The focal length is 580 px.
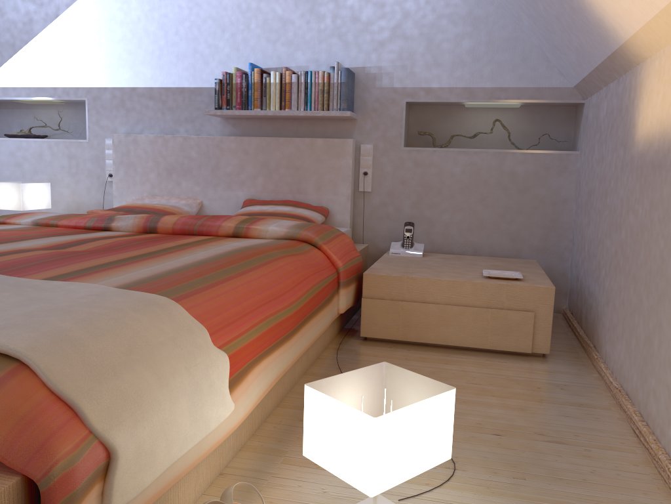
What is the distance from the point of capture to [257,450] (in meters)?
1.68

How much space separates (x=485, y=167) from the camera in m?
3.45

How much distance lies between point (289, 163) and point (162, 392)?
8.66 ft

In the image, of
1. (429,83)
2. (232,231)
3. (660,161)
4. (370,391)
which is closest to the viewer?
(370,391)

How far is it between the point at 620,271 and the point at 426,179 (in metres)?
1.49

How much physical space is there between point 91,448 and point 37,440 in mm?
82

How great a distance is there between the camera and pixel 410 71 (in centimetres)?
348

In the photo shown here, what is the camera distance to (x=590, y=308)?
2.77 metres

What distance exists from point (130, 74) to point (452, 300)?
106 inches

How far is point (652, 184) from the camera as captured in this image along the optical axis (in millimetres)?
1932

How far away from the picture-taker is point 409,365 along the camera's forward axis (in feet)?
8.06

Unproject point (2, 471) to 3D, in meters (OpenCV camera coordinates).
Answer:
(-0.49, 0.32, 0.85)

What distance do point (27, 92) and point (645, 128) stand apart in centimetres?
392

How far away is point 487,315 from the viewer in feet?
8.61

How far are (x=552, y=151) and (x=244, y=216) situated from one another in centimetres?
182

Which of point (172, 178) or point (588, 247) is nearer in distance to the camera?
point (588, 247)

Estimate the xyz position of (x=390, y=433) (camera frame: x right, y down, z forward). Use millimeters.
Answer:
(110, 366, 1173)

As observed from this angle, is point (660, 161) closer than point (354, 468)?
No

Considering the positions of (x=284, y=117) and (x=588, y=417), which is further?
(x=284, y=117)

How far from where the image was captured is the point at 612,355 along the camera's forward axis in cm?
231

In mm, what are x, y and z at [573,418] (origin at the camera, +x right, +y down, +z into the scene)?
(808, 563, 1971)

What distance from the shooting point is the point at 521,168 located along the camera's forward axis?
134 inches

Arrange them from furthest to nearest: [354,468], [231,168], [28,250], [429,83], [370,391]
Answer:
[231,168], [429,83], [28,250], [370,391], [354,468]
